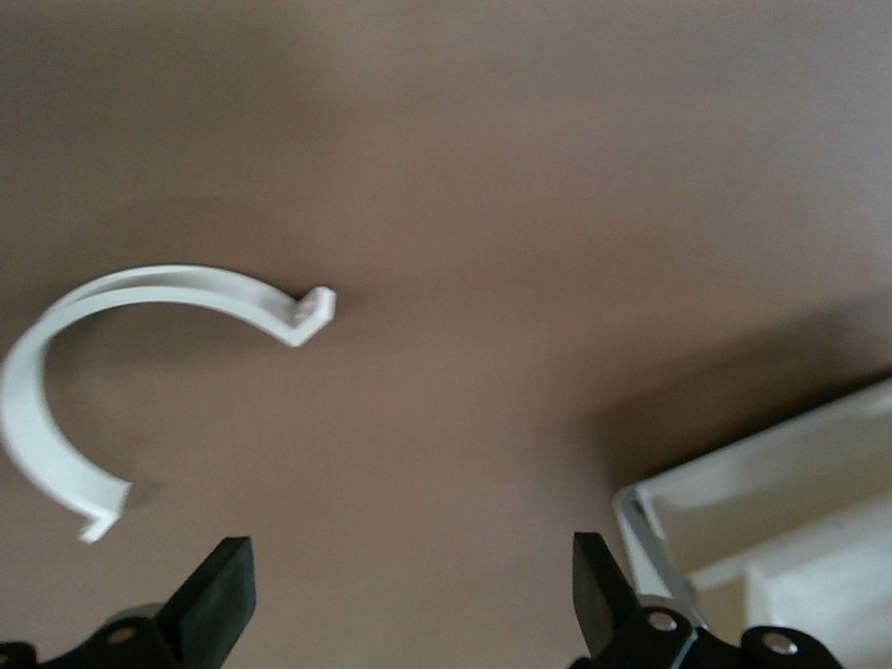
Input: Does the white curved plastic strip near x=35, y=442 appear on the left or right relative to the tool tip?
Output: left
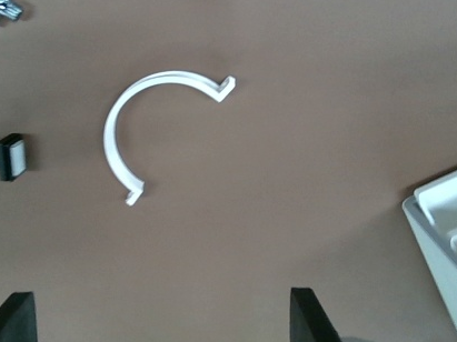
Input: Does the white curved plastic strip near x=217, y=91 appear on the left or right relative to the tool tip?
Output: right
